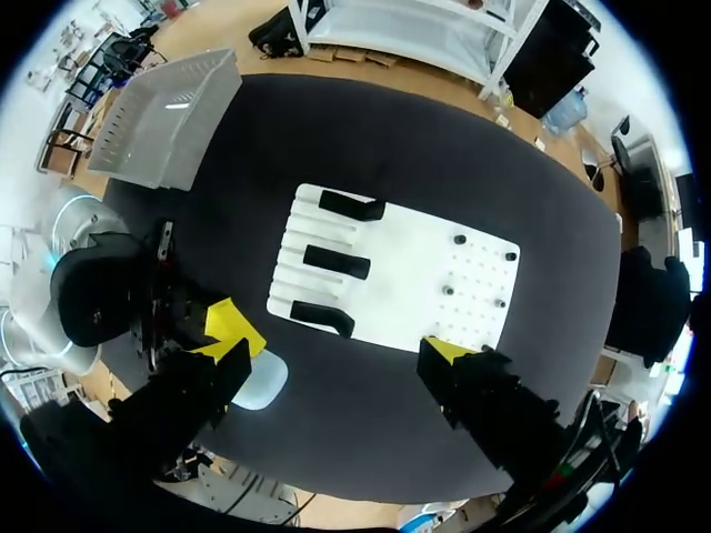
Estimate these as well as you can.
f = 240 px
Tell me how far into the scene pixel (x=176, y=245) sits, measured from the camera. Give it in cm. ~28.4cm
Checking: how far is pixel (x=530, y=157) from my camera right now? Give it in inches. ~9.9in
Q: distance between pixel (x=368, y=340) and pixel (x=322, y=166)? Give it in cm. ~21.5cm
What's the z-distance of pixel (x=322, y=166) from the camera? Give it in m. ~0.272m
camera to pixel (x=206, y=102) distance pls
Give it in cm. ~23.3cm
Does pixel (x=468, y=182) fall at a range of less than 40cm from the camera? Yes
